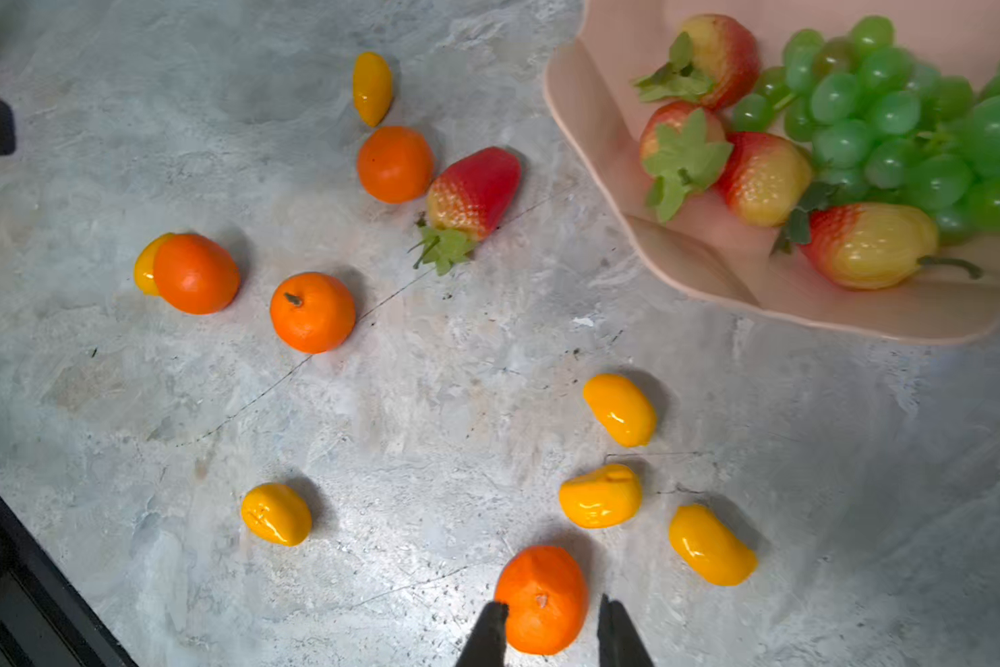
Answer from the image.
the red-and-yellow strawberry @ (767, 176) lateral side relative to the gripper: right
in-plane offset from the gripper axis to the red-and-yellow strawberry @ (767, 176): right: 10.0 cm, up: 6.8 cm
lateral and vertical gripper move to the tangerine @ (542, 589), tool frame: left: 0.1 cm, down: 8.1 cm
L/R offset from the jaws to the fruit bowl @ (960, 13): right: 20.3 cm
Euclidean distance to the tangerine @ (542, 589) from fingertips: 11.0 cm
